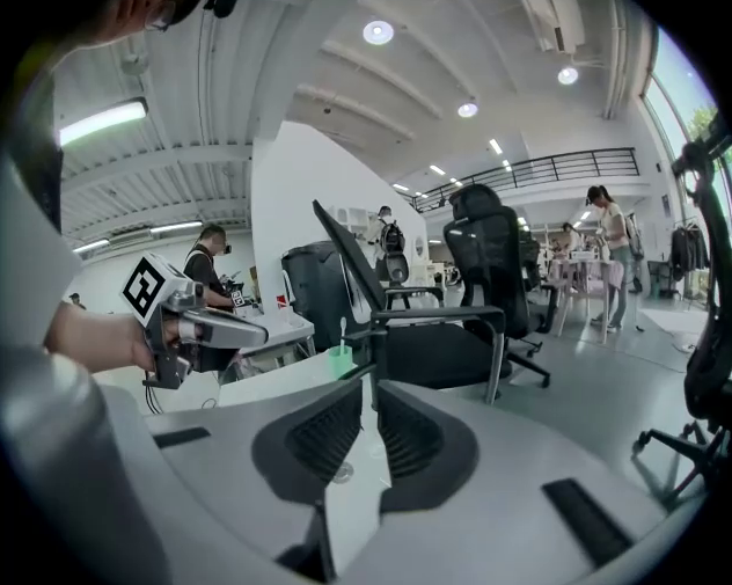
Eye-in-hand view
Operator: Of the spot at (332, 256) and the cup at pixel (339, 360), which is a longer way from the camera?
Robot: spot at (332, 256)
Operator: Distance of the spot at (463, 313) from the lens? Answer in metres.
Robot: 0.388
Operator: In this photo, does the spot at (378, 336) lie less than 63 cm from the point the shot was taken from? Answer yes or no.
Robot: yes
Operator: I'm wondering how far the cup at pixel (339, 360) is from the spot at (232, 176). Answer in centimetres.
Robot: 334.5
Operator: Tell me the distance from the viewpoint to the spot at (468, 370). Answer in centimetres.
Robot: 46.5
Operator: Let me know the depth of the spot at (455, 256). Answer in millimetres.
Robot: 972
